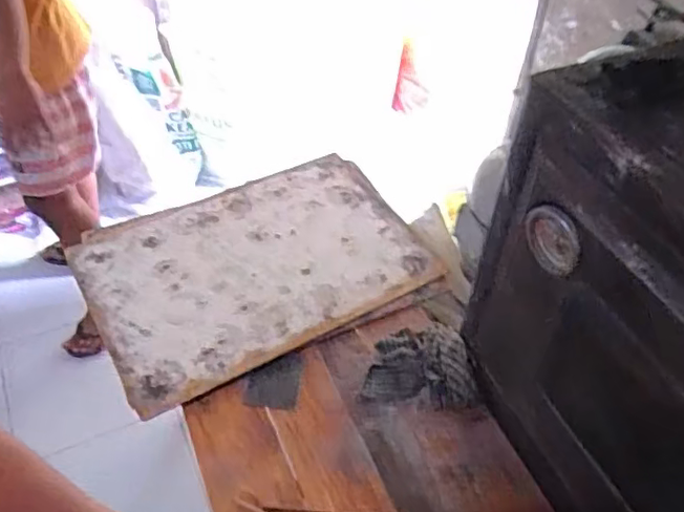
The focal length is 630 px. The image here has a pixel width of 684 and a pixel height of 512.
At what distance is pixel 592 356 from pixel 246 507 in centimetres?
50.6

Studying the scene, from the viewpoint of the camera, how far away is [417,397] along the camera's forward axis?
100.1 centimetres

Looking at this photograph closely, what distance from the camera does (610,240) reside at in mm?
631

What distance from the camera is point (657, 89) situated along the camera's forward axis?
66.8 cm

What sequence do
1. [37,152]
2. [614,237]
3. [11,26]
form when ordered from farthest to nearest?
[37,152] → [11,26] → [614,237]

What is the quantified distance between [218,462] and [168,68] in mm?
1265

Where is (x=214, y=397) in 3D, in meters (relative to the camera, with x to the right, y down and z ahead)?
(-0.199, 0.220, 0.984)

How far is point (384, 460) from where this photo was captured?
942 millimetres

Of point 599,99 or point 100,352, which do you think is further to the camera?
point 100,352

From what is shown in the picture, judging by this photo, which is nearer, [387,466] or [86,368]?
[387,466]

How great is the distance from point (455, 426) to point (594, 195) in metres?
0.47

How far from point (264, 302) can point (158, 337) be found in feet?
0.61

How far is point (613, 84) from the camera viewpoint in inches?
25.88

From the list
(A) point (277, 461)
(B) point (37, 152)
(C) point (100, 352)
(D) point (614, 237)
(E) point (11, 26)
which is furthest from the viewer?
(C) point (100, 352)

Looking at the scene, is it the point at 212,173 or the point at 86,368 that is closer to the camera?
the point at 86,368

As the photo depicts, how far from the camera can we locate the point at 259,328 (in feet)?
3.51

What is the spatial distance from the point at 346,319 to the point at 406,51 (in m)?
1.41

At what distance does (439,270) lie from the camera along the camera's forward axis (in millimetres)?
1177

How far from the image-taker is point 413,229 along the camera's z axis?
1225mm

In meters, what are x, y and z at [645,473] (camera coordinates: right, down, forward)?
(0.326, 0.234, 0.678)

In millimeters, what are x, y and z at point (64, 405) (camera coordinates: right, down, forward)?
(-765, 412, 1742)

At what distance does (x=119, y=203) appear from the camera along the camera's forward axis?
6.659 ft

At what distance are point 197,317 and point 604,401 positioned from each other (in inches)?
25.94
